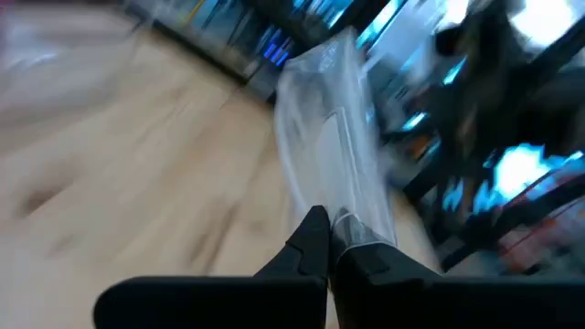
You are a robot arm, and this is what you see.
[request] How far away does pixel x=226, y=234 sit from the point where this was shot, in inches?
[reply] 11.5 in from the camera.
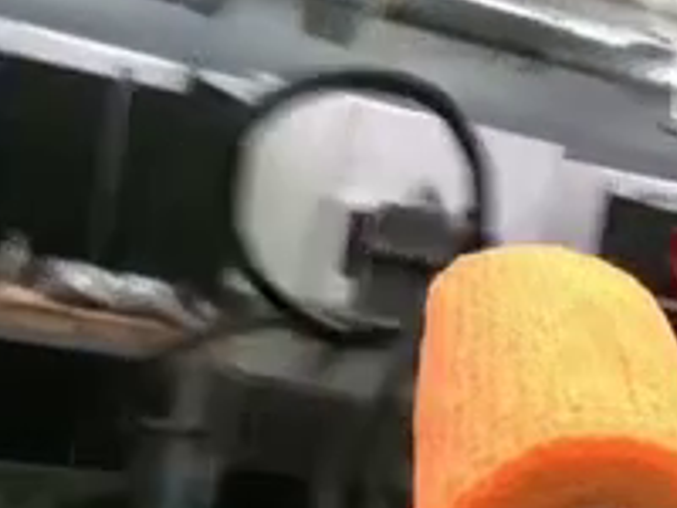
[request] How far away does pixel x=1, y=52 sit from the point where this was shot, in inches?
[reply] 153.7 in from the camera.
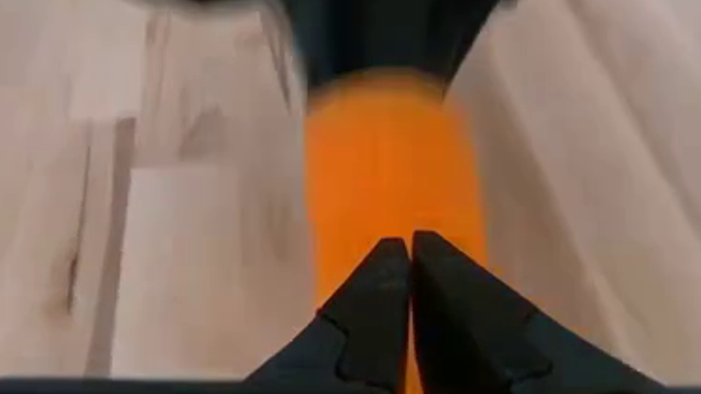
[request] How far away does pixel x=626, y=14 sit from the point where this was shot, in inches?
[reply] 12.5 in from the camera.
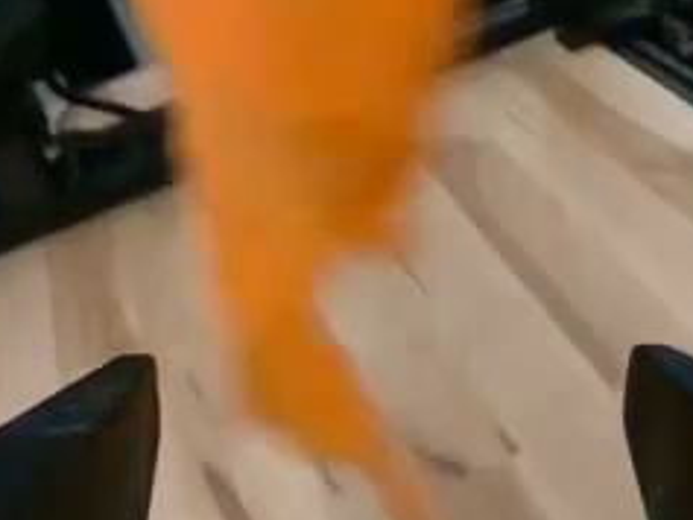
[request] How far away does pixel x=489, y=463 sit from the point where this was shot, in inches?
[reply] 14.9 in from the camera.
